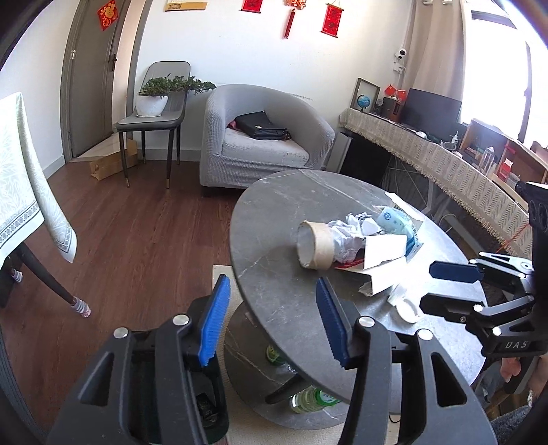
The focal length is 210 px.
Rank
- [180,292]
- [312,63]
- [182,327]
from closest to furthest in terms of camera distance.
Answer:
[182,327], [180,292], [312,63]

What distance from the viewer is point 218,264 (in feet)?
2.79

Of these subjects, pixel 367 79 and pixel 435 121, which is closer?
pixel 435 121

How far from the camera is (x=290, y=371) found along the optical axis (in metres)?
0.44

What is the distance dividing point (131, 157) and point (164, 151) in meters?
0.29

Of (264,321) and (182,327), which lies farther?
(264,321)

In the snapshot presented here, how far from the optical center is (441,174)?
75.6 centimetres

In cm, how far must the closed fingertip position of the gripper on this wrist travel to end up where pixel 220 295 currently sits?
4.1

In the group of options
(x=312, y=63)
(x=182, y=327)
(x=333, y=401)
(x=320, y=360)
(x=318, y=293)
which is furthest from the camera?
(x=312, y=63)

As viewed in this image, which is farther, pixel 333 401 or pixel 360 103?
pixel 360 103

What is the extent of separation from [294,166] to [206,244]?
626 mm

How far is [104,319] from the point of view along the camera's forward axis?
504 mm

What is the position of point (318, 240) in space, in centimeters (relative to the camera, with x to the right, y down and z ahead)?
(4.2, 1.2, 18.8)

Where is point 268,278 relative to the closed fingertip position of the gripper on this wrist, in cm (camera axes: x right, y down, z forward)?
(-0.3, 1.3, 6.1)

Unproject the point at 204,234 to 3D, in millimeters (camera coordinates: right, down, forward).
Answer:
(-321, 37, 973)

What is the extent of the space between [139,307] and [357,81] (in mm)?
2075

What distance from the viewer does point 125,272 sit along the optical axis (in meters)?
0.69

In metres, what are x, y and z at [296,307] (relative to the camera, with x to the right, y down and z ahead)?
(0.021, 0.070, 0.172)

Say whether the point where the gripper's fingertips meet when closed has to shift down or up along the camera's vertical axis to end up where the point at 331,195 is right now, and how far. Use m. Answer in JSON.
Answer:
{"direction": "up", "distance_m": 0.091}

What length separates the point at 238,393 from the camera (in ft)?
1.23

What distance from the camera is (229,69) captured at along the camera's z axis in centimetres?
119.7

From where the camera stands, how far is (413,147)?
3.037ft

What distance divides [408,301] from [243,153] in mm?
996

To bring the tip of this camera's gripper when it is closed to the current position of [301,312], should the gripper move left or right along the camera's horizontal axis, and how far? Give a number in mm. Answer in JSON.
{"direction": "right", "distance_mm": 25}

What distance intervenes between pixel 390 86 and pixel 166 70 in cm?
185.2

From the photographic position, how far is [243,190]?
1384 mm

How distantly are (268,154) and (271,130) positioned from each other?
0.24 meters
